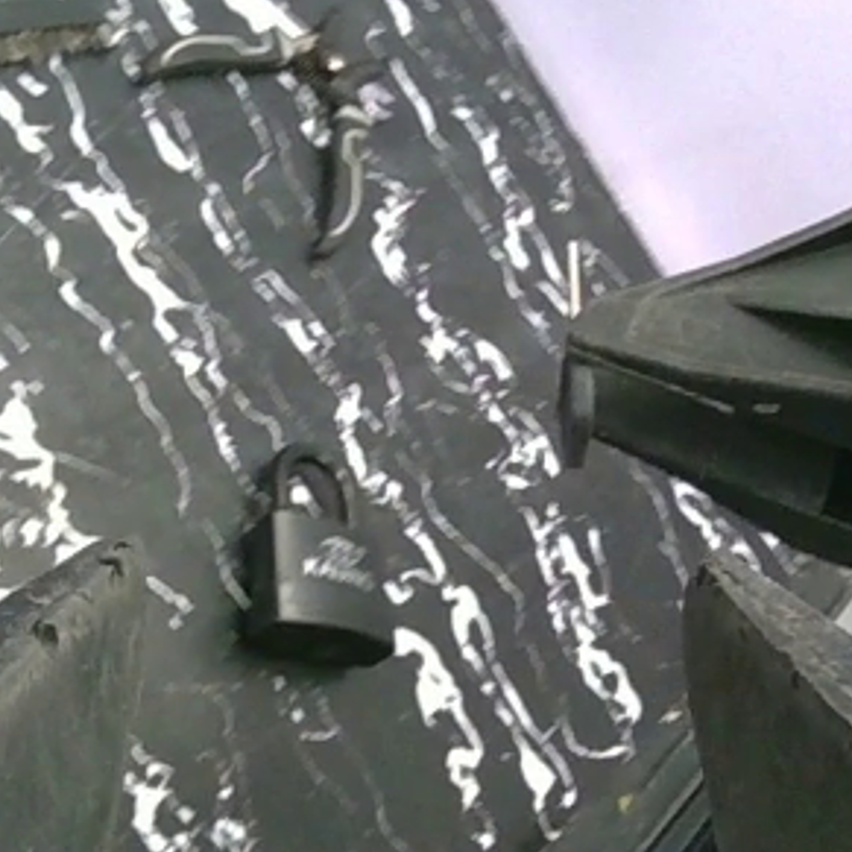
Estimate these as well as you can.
So how far away from us is the padlock in this picture? -> approx. 457 mm
What's the grasp width for the padlock? -> approx. 48 mm
